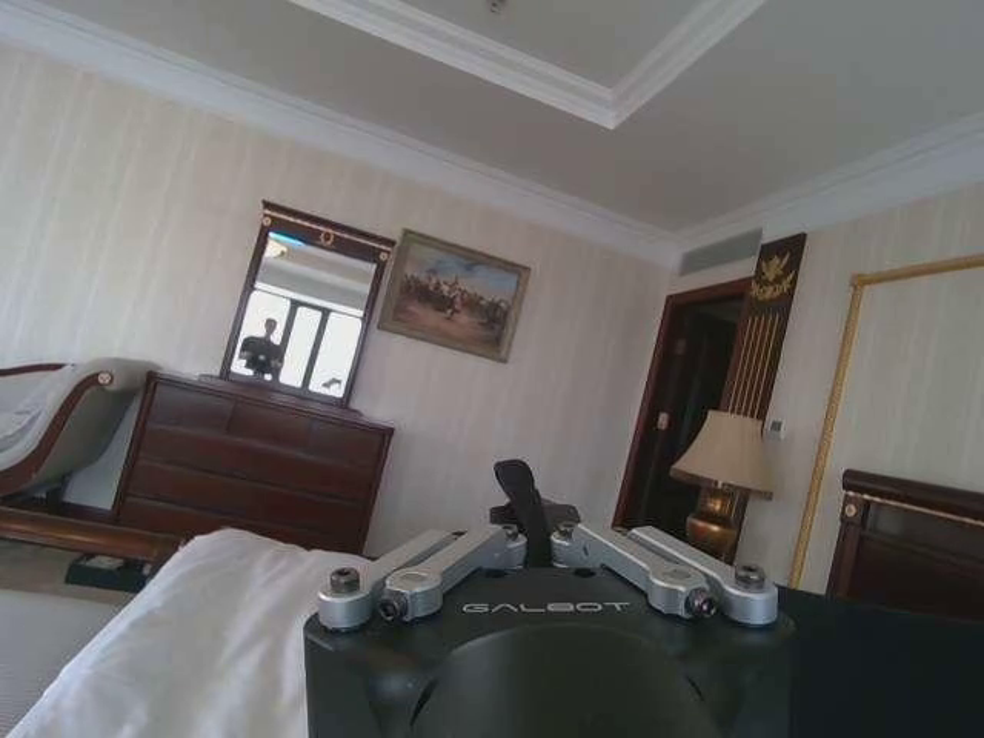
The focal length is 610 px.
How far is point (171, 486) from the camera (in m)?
2.794
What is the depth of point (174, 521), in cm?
280.1
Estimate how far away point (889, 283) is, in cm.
237.1
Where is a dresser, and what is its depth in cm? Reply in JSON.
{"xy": [226, 454], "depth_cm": 286.0}
